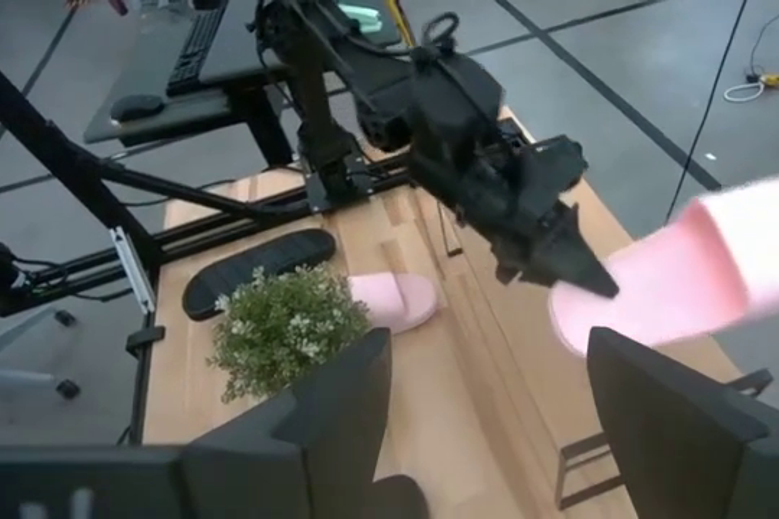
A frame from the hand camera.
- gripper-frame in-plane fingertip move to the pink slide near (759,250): 21.8 cm to the right, then 5.6 cm down
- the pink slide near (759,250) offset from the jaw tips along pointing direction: 22.9 cm
